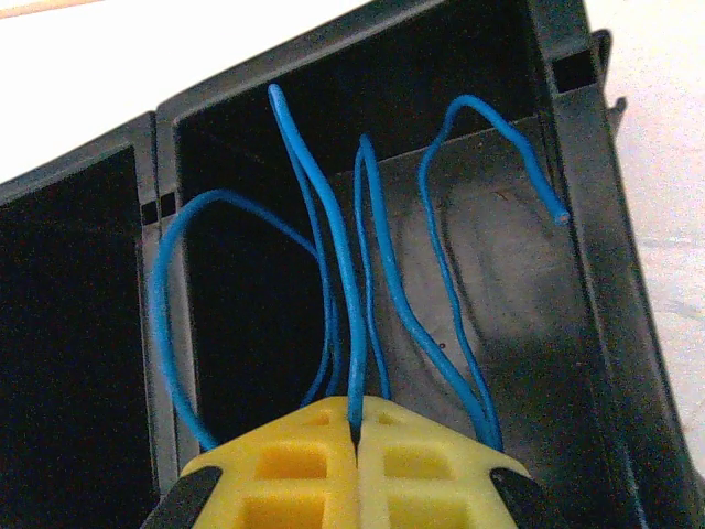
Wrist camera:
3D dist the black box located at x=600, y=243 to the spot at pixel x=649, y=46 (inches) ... 4.2
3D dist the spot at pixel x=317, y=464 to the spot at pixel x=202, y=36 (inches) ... 9.6
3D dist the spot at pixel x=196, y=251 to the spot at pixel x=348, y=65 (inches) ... 2.7
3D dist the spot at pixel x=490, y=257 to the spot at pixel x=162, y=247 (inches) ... 4.4
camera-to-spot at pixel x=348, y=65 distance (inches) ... 4.5
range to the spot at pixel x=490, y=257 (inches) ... 6.3
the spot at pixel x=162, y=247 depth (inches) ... 4.8
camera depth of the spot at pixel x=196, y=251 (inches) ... 5.1
